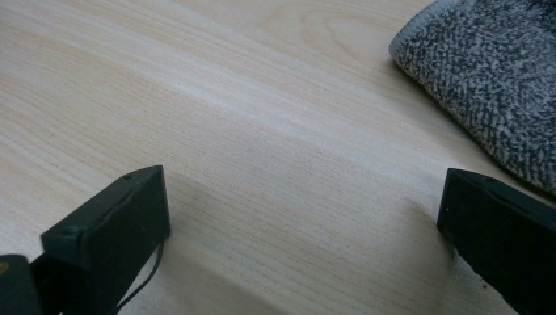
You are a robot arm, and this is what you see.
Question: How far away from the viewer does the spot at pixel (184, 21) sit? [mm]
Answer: I'd say 142 millimeters.

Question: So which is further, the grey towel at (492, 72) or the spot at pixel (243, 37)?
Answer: It would be the spot at pixel (243, 37).

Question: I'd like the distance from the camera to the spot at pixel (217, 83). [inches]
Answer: Looks like 4.9 inches.

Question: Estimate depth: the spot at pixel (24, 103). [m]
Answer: Estimated at 0.119 meters.

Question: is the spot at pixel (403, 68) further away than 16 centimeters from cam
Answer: no

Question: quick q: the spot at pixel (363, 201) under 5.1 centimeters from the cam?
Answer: no

